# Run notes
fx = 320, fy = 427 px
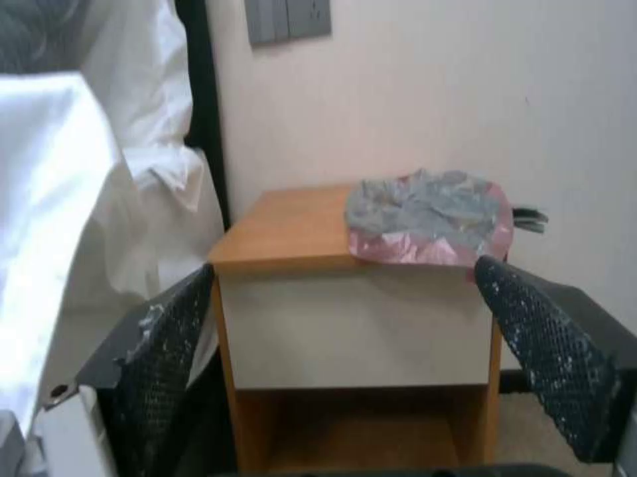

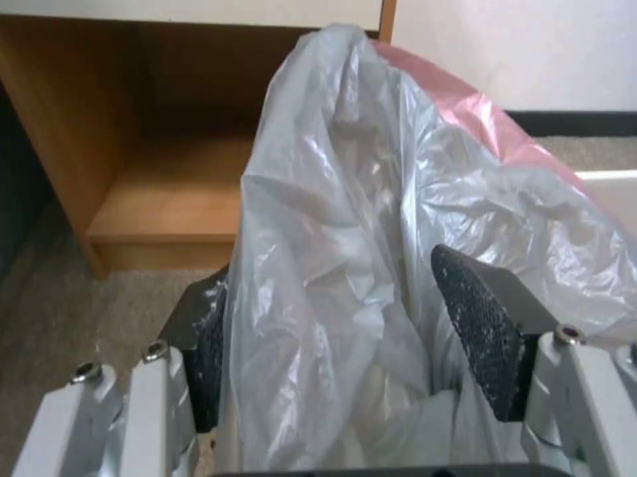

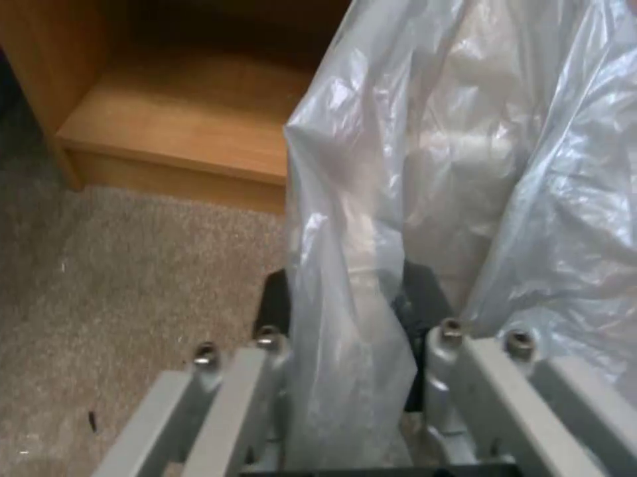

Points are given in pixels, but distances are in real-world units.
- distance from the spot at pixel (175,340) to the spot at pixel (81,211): 18.7 centimeters.
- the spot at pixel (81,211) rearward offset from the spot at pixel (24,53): 7.4 centimeters.
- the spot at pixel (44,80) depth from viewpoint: 35.3 centimeters.
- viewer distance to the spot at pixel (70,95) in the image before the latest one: 39.9 centimeters.
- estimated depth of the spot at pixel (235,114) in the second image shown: 62.5 centimeters.
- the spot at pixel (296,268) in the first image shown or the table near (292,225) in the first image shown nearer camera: The spot at pixel (296,268) in the first image shown.
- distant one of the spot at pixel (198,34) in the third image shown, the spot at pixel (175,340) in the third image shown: The spot at pixel (198,34) in the third image shown.
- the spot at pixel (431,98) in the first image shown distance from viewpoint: 67.3 centimeters.
